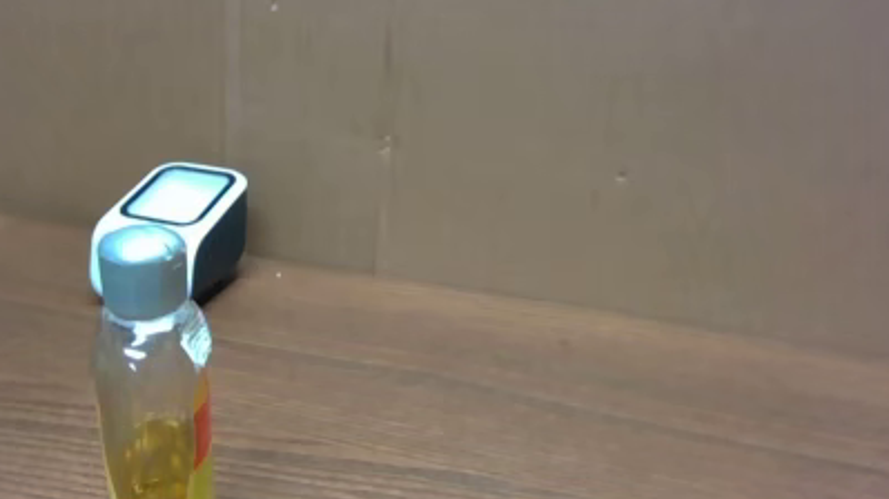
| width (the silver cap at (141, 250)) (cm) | 2.9 |
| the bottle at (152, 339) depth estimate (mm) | 263 |
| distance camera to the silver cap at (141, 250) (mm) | 254 |
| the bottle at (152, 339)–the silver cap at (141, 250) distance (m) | 0.033 |
